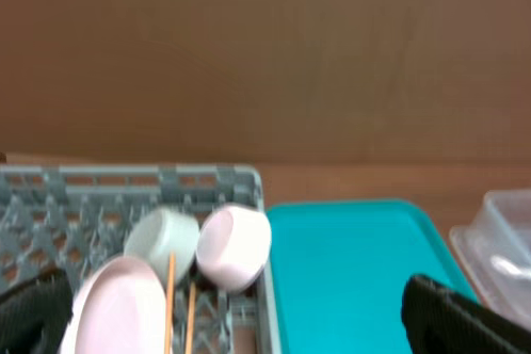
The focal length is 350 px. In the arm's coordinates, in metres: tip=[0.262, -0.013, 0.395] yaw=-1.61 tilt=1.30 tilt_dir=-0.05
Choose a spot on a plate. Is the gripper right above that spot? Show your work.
Plate: pixel (115, 308)
Where the gripper would land: below the image
Gap right in the image ≈ -0.113 m
Gap up in the image ≈ 0.119 m
Image right, in the arm's axes = (cos(yaw), sin(yaw)) = (cos(-1.61), sin(-1.61)) = (-0.039, -0.999)
Image up, in the arm's axes = (-sin(yaw), cos(yaw)) = (0.999, -0.039)
Move = gap right × image right + gap up × image up = -0.113 × (-0.039, -0.999) + 0.119 × (0.999, -0.039) = (0.123, 0.108) m
Target = tip + move = (0.262, -0.013) + (0.123, 0.108) = (0.385, 0.095) m
Distance to move = √(0.123² + 0.108²) = 0.164 m
Lined up (within 0.02 m)? 0.164 ≥ 0.02, so no
